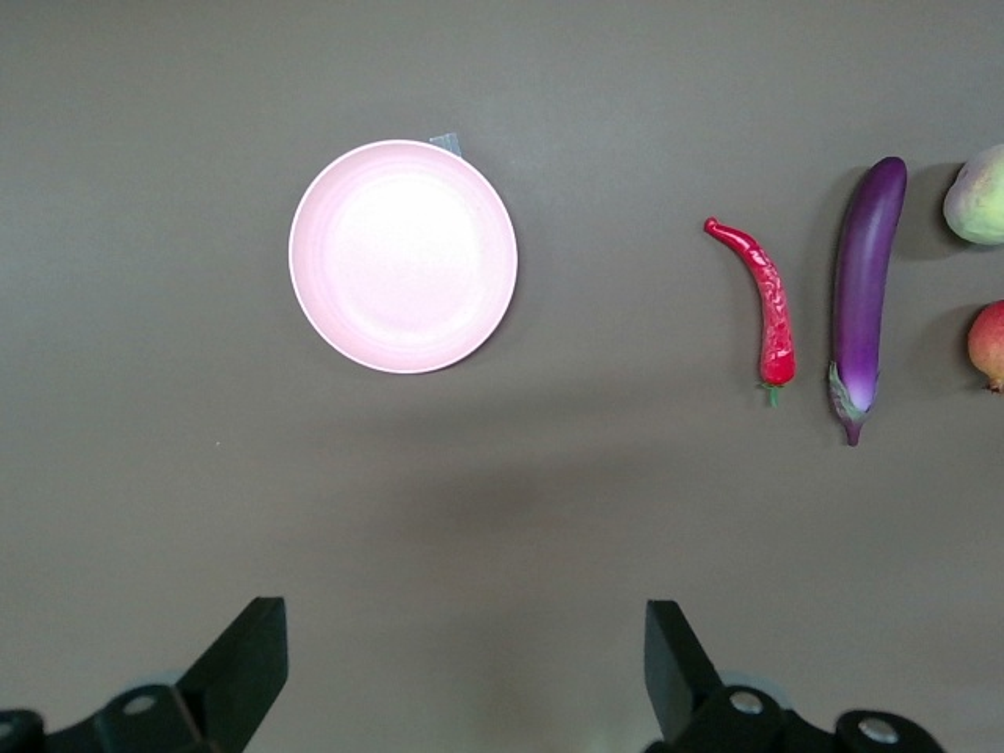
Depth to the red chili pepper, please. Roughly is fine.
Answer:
It's 0.54 m away.
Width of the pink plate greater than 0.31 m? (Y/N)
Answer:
N
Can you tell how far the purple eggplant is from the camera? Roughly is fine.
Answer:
Its depth is about 0.50 m.
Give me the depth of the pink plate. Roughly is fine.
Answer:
Around 0.53 m.
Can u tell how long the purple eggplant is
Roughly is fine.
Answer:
It comes to about 0.23 m.
